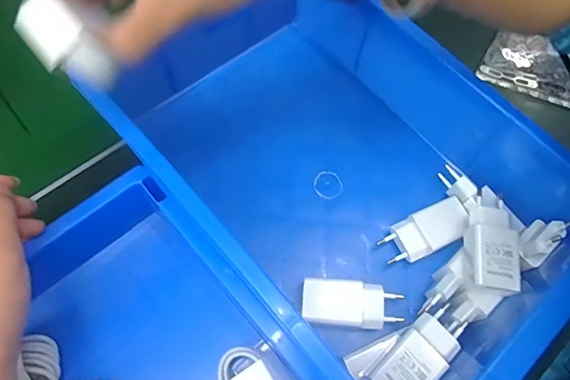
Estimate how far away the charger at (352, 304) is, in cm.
34.1
